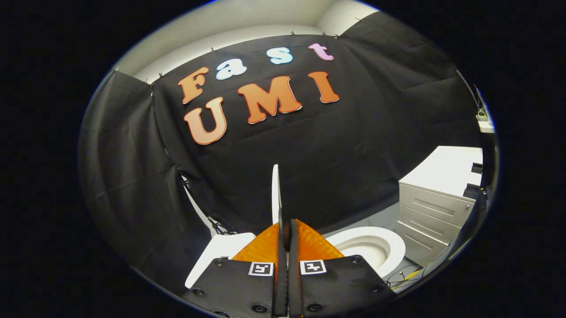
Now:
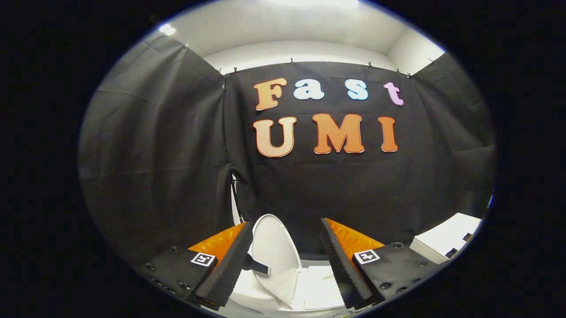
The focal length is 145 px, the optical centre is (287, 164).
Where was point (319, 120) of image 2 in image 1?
[245, 91]
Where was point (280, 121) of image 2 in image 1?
[207, 105]
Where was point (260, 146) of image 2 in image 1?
[195, 137]
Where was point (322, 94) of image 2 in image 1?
[244, 68]
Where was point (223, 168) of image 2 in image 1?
[170, 172]
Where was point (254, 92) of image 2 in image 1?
[179, 88]
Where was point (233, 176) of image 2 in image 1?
[183, 177]
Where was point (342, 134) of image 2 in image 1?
[272, 98]
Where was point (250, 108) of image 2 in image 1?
[178, 105]
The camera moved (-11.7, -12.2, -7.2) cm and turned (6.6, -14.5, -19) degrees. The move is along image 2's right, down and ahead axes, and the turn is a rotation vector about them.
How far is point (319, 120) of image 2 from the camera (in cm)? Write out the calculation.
Match in image 1: (245, 91)
Lens distortion: too large to triangulate
Depth by eye ≈ 102.1 cm
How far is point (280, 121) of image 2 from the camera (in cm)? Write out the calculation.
Match in image 1: (207, 105)
Lens distortion: too large to triangulate
Depth by eye ≈ 107.6 cm
